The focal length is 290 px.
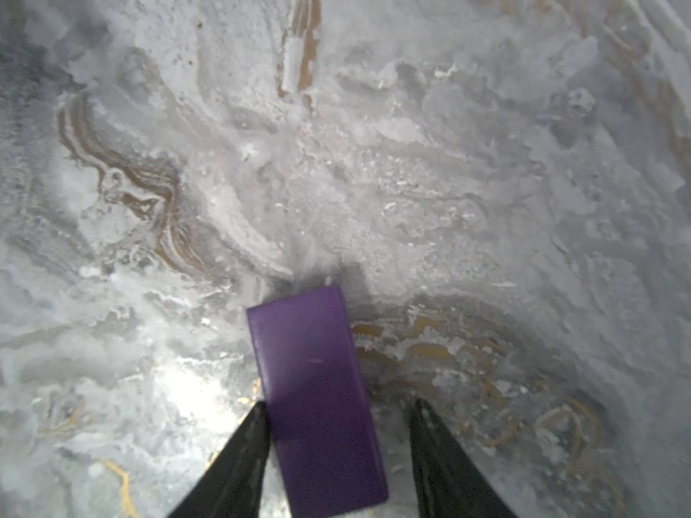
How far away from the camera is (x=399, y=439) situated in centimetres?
9.7

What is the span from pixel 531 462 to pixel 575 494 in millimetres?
17

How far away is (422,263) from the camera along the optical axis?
0.325 ft

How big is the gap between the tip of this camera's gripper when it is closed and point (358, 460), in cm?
1.4

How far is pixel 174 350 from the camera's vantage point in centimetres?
9.6

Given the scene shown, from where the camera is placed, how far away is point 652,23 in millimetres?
104

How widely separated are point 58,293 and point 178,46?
0.291 ft

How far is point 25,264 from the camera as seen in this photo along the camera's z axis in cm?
9.6

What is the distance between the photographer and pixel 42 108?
0.323 feet

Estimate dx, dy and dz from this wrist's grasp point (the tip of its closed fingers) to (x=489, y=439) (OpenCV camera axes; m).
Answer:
(0.048, 0.006, 0.001)

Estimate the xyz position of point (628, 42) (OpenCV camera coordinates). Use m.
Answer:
(0.102, -0.073, 0.104)

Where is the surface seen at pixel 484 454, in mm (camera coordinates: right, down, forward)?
(46, 60, 97)

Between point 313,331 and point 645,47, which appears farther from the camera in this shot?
point 645,47

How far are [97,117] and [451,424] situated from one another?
0.155 metres

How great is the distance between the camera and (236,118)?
0.100m

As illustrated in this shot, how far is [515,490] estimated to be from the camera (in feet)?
0.317

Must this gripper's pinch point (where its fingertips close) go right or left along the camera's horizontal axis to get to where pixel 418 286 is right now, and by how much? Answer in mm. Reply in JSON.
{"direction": "right", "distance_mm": 25}

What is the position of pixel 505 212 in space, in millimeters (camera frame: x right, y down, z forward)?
(55, -15, 100)

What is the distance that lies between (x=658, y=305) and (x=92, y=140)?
0.660 feet

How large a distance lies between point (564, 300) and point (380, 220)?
68 millimetres

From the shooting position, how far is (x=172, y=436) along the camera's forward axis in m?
0.095

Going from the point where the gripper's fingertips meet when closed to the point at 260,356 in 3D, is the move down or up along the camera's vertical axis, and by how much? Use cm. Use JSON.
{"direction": "up", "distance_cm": 2.3}
